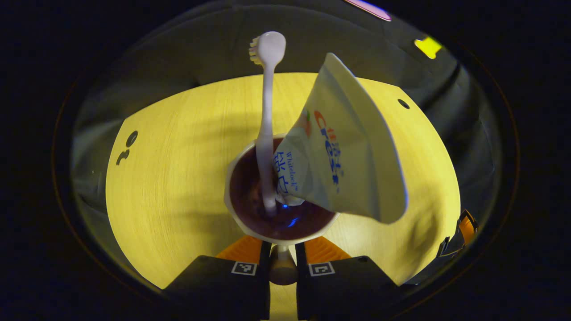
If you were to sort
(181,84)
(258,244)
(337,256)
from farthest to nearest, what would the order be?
(181,84), (258,244), (337,256)

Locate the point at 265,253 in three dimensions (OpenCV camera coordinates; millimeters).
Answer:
(-13, 70, 79)

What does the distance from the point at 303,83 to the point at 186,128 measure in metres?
0.297

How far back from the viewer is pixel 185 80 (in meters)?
0.234

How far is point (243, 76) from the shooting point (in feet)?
0.997

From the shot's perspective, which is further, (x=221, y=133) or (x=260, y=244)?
(x=221, y=133)

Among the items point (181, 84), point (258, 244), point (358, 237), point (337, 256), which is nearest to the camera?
point (337, 256)

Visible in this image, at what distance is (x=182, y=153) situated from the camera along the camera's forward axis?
8.79 inches

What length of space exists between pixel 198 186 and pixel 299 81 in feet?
1.122

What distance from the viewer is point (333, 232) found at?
0.619ft

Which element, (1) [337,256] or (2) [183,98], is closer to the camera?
(1) [337,256]

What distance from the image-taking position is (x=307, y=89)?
291 millimetres

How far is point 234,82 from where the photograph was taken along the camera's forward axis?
0.296m

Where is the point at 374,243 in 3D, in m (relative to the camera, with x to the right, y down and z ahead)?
(0.165, 0.165, 0.183)

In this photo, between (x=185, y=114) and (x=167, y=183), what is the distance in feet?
0.602

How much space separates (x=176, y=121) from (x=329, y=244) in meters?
0.372

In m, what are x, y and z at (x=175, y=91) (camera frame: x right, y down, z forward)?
(-0.302, -0.229, 0.259)

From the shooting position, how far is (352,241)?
184mm

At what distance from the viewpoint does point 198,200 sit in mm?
193

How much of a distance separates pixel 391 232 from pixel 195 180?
0.384 metres

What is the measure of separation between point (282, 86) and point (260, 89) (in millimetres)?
52

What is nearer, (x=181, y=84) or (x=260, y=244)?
(x=260, y=244)

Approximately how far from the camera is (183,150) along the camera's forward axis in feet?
0.743
